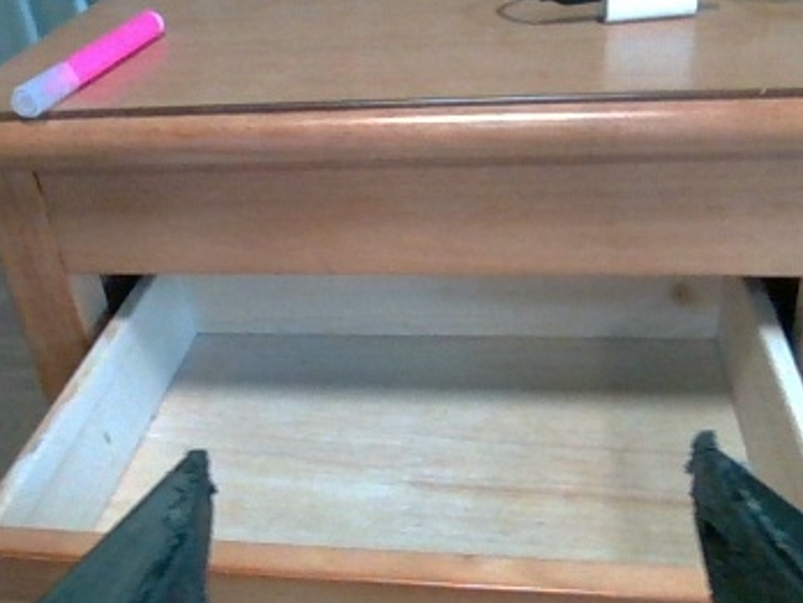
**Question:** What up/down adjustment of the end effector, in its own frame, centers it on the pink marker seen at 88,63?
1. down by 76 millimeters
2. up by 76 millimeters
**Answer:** 1

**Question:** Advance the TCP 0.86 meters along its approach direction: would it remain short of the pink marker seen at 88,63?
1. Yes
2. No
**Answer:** 2

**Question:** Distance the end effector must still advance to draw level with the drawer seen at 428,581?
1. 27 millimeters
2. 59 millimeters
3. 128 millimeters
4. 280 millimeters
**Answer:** 3

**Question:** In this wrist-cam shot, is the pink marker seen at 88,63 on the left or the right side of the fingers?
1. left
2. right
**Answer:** 1

